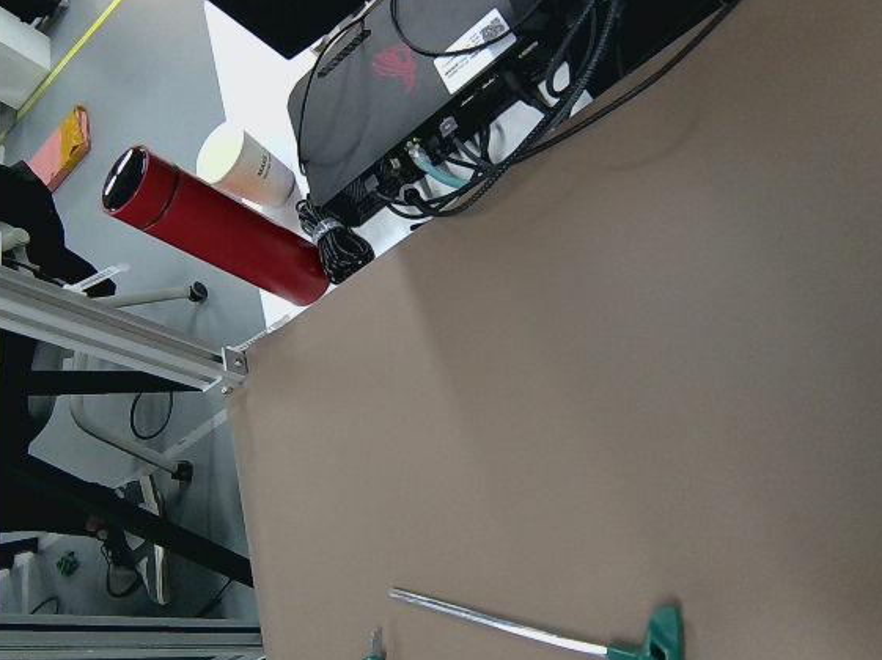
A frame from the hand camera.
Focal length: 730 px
Q1. After spinning the image a half circle, would the white cup at column 236, row 164 lie right or left of centre?
A1. right

Q2. If this photo were printed as a transparency, would the red bottle at column 150, row 194 appear on the right or left when viewed face-up?
A2. left

Q3. Does the right half of the photo contain less or more of the red bottle at column 150, row 194 than the left half?
A3. less

